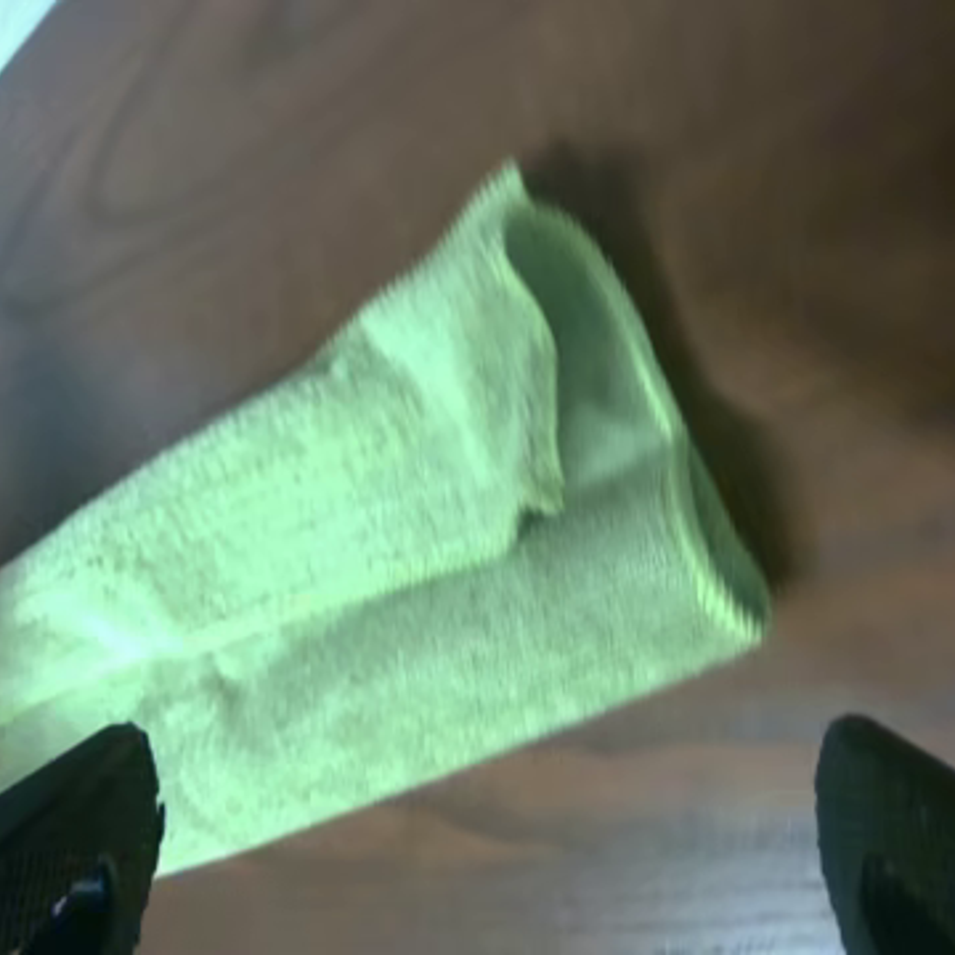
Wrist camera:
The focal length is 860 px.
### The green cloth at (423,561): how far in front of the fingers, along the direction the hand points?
approx. 3.9 in

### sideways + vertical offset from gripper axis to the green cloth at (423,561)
0.5 in left, 1.2 in down

